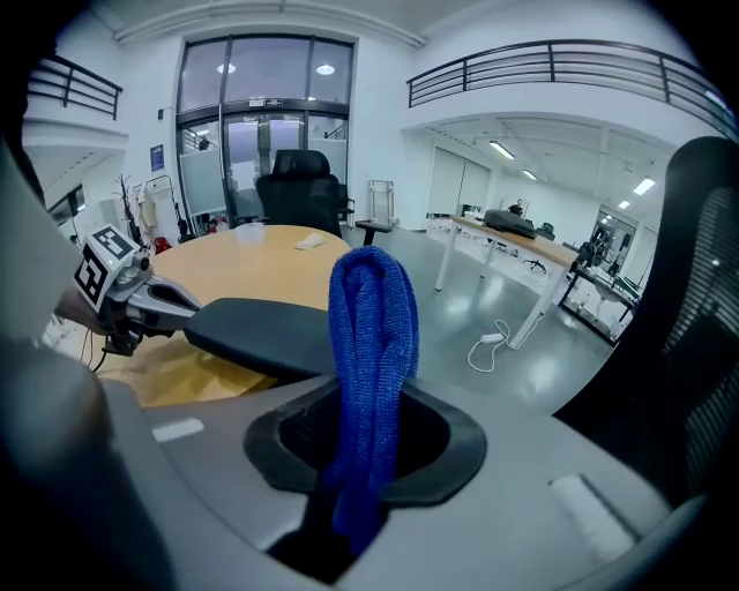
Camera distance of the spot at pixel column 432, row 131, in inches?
I'd say 133.2 inches.
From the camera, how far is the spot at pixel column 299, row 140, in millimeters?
That's 2814 millimeters.
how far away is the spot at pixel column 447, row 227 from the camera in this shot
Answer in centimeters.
The camera is 493.6 centimeters from the spot at pixel column 447, row 227.
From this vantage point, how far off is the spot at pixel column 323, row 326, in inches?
Maybe 7.2 inches.
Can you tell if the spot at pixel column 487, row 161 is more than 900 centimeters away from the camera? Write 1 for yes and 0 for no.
0
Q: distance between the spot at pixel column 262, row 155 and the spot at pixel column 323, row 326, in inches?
They're about 167.3 inches apart.
